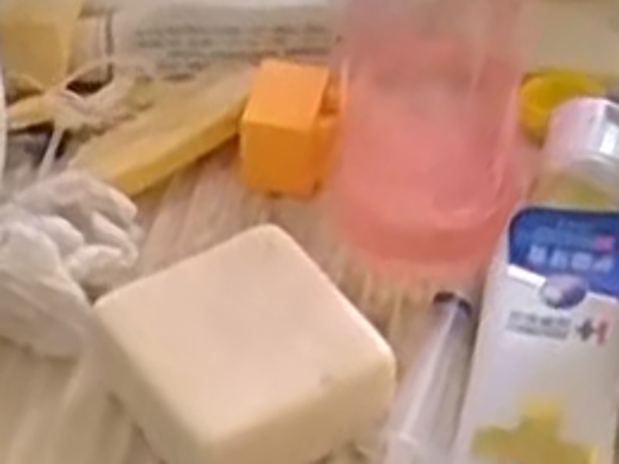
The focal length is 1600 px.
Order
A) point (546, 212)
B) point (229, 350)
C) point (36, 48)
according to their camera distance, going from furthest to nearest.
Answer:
point (36, 48) > point (546, 212) > point (229, 350)

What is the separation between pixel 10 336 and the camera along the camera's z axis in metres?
0.499

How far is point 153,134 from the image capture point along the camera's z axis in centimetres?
55.8

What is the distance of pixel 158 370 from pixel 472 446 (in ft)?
0.308

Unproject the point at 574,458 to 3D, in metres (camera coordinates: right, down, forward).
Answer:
(0.075, 0.064, 0.463)

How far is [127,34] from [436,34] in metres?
0.112

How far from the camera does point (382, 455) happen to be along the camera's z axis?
0.468 metres

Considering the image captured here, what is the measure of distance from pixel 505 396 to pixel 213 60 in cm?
18.5

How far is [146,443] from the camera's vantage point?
474mm

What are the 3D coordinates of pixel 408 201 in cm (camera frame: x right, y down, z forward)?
(3.2, -1.0, 53.1)

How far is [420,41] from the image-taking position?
0.566 metres

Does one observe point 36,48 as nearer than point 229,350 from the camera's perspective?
No

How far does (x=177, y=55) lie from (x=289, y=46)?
0.141 ft

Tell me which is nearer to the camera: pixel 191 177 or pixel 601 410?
pixel 601 410

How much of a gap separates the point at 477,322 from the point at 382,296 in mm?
35

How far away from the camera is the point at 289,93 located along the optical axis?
1.749 feet

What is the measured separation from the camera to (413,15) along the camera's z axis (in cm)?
57.6

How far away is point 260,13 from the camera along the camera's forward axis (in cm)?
58.4

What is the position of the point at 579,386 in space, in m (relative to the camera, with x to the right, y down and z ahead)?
(0.078, 0.045, 0.476)

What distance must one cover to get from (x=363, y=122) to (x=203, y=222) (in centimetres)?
6.4

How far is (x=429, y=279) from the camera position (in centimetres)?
52.3

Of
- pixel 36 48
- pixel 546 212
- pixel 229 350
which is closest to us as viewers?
pixel 229 350

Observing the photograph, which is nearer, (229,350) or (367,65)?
(229,350)
